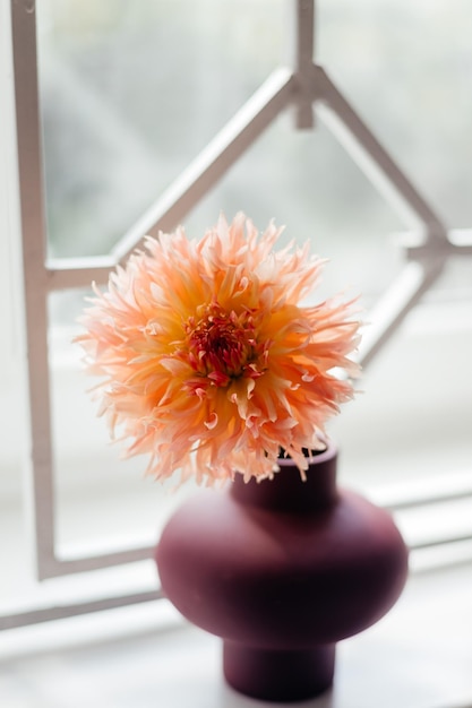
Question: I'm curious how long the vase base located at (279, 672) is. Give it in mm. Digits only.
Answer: 61

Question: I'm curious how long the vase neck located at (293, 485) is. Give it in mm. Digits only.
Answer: 56

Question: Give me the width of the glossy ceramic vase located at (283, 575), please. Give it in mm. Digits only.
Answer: 125

